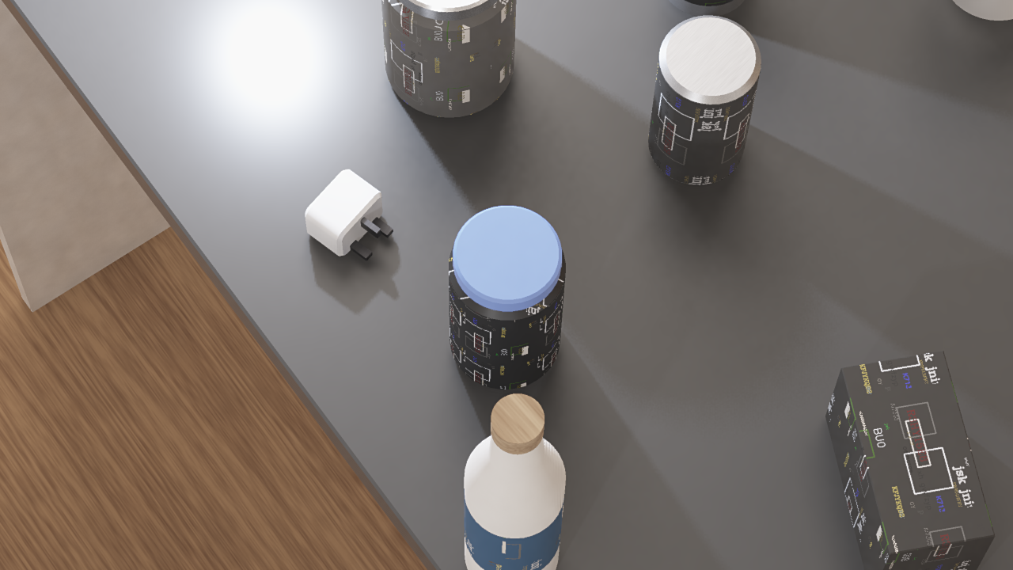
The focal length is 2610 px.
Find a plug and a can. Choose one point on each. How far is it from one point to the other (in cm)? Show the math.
Plug: pixel (347, 215), depth ≈ 172.9 cm
Can: pixel (703, 99), depth ≈ 167.1 cm
Offset in the image plane ≈ 24.3 cm
Depth offset = 172.9 - 167.1 = 5.8 cm
Distance = √(offset in the image plane² + depth offset²) = √(24.3² + 5.8²) = 25.0 cm
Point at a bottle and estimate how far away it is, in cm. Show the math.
Position in the image: (514, 492)
Edge pixels: (464, 481), (565, 481)
Span in the image = 565 - 464 = 101 px
Physical span ≈ 5.9 cm
Distance = focal length · physical span / span in the image = 2610 · 5.9 / 101 = 152.5 cm
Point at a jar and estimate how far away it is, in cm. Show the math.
Position in the image: (506, 297)
Edge pixels: (449, 297), (563, 297)
Span in the image = 563 - 449 = 114 px
Physical span ≈ 7.1 cm
Distance = focal length · physical span / span in the image = 2610 · 7.1 / 114 = 162.6 cm
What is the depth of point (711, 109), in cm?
167.8
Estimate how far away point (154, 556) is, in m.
2.62
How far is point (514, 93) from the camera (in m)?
1.81
